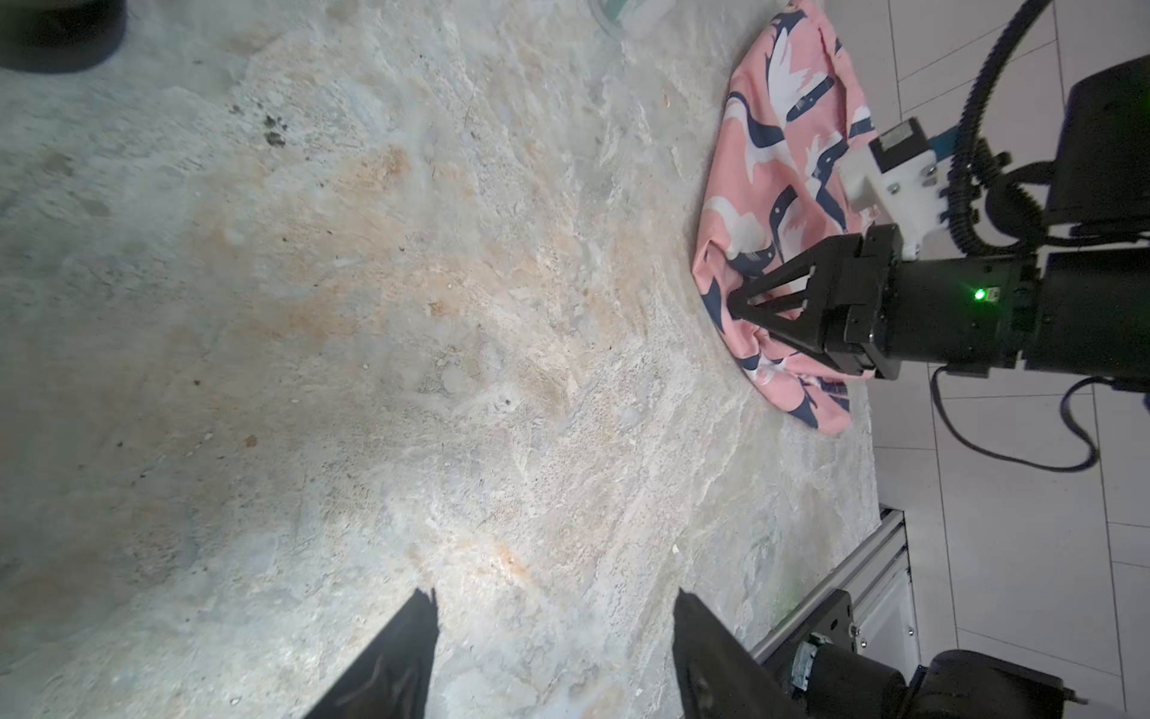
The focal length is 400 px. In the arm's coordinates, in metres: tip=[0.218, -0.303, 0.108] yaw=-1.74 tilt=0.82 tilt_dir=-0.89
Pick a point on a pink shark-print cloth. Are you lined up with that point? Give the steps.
Pink shark-print cloth: pixel (765, 142)
Going straight down, the gripper lands at: (418, 530)
Error right in the image ≈ 0.289 m
Error up in the image ≈ 0.277 m
Image right, in the arm's axes = (cos(yaw), sin(yaw)) = (cos(-1.74), sin(-1.74)) = (-0.168, -0.986)
Image up, in the arm's axes = (-sin(yaw), cos(yaw)) = (0.986, -0.168)
Move = error right × image right + error up × image up = 0.289 × (-0.168, -0.986) + 0.277 × (0.986, -0.168) = (0.225, -0.331) m
Goal = tip + move = (0.218, -0.303) + (0.225, -0.331) = (0.443, -0.634) m
Length of the move = √(0.225² + (-0.331)²) = 0.400 m
Lined up (within 0.02 m)? 0.400 ≥ 0.02, so no
